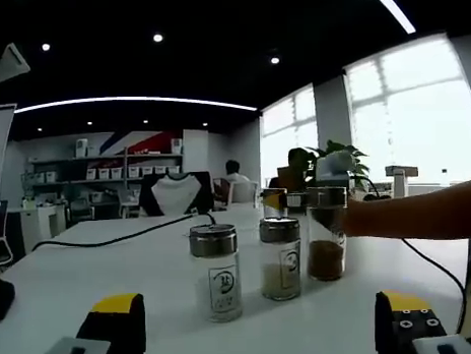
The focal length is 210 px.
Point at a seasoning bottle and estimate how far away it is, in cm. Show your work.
Location: (278, 231)
Edges: (262, 259), (298, 258)
Size in the image = √((298 - 262)² + (259 - 258)²) = 36 px
True size ≈ 3.9 cm
Depth = focal length × true size / size in the image = 210 × 3.9 / 36 = 22.8 cm
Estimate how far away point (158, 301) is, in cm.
20.4
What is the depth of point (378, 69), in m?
2.09
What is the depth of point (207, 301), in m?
0.17
